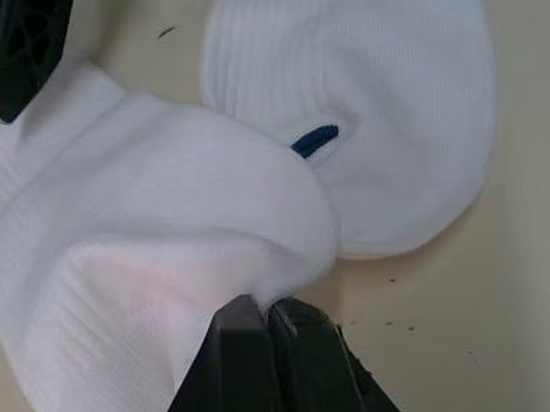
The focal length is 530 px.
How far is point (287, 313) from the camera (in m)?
0.09
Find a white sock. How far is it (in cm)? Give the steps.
Pixel: (356, 35)
Edge pixels: (203, 97), (495, 97)
Size in the image = 495 − 203 = 292 px
Actual size ≈ 7.8 cm
Depth = focal length × actual size / size in the image = 530 × 7.8 / 292 = 14.2 cm
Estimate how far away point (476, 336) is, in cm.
10.4
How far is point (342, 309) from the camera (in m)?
0.12
